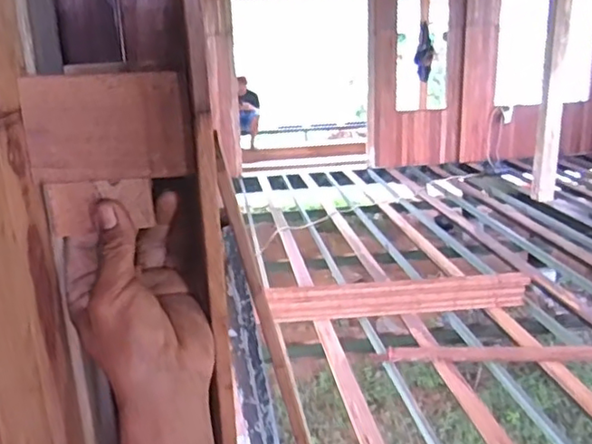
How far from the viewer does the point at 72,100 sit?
0.363 meters

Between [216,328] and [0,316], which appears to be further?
[216,328]

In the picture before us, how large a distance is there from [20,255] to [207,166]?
0.119 metres

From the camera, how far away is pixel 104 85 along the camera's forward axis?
363 mm

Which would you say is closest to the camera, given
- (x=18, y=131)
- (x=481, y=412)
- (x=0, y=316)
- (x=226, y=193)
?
(x=0, y=316)

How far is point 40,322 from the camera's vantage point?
37.2cm

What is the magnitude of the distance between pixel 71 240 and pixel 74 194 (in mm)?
36

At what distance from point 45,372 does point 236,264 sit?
858 mm

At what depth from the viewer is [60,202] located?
1.284 feet

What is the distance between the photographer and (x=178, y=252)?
1.446 feet

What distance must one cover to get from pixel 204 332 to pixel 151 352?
0.042 m

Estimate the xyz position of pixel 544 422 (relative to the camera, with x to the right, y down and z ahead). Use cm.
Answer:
(104.9, 84.7, 255.6)

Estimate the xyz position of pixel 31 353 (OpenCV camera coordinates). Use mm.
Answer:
(-154, 77, 352)

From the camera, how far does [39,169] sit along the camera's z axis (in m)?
0.372

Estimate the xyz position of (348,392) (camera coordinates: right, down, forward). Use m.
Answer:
(0.241, 0.789, 2.800)

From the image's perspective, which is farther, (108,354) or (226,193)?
(226,193)

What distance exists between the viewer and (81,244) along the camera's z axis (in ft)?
1.338

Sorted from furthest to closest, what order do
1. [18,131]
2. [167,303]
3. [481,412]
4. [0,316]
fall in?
[481,412] → [167,303] → [18,131] → [0,316]

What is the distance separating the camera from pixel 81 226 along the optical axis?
399 millimetres

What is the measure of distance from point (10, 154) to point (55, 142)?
33mm

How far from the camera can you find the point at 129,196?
397mm

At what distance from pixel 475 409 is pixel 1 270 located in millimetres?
2526

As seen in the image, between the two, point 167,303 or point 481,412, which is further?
point 481,412
